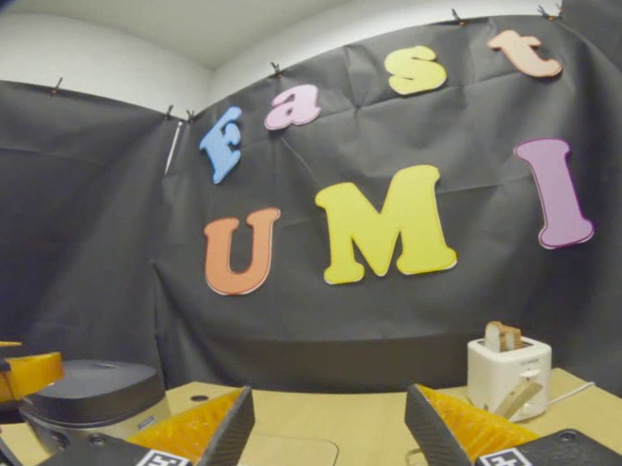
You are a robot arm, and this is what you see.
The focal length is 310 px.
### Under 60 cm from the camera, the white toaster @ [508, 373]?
yes

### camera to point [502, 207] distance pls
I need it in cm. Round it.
65 cm

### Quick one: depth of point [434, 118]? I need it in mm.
812 mm

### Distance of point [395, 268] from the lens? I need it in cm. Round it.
76 cm

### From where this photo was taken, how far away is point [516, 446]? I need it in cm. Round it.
6 cm

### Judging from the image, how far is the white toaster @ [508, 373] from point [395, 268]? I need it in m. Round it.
0.42 m

